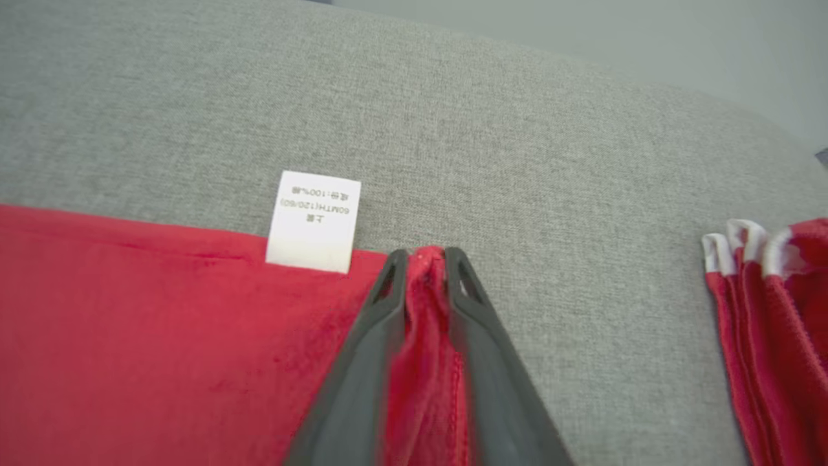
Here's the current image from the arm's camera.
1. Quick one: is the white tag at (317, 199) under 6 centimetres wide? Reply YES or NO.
YES
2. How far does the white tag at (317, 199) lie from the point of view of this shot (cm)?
It's about 10.2 centimetres away.
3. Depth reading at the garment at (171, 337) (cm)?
Close to 9.1 centimetres.
